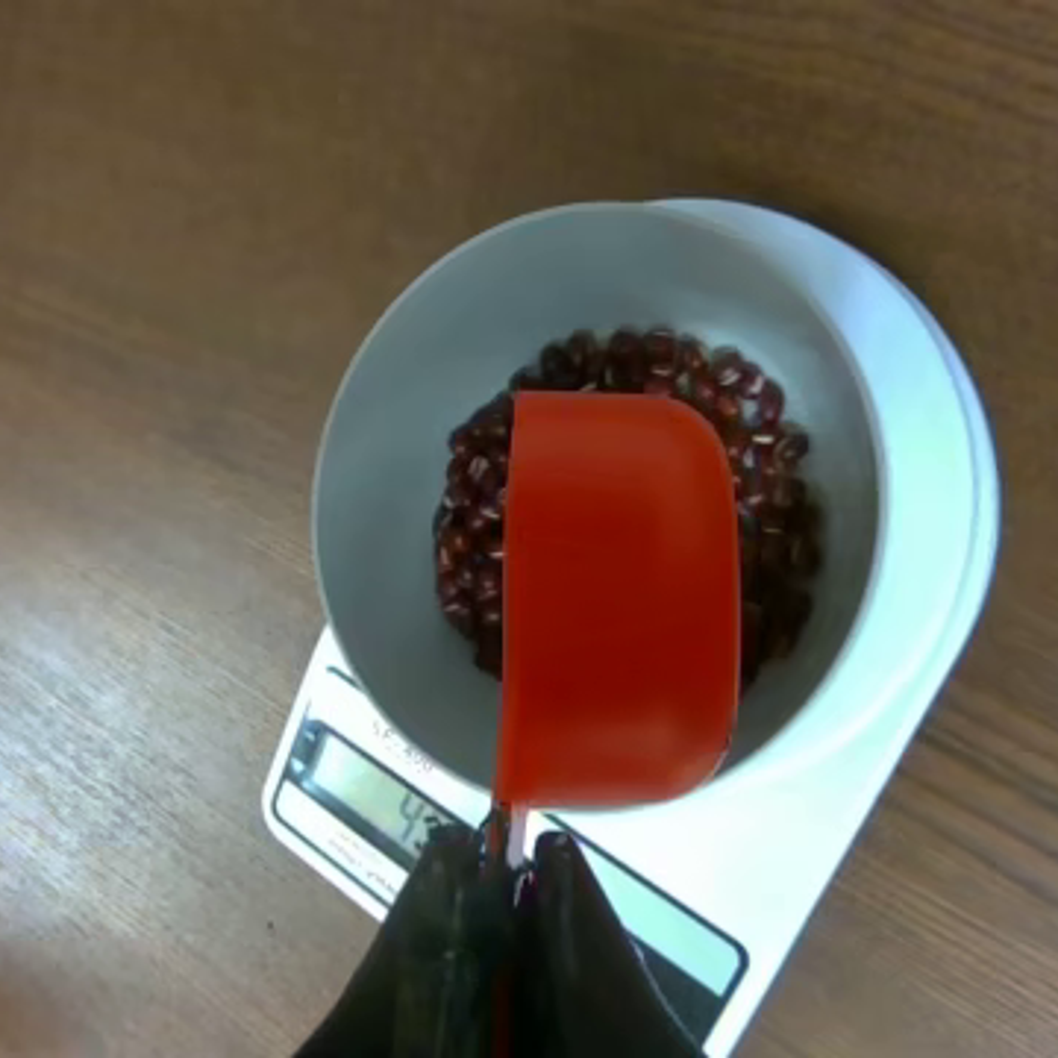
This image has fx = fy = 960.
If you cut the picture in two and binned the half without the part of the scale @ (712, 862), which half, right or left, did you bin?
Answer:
Left.
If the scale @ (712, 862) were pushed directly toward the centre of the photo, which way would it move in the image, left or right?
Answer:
Left.
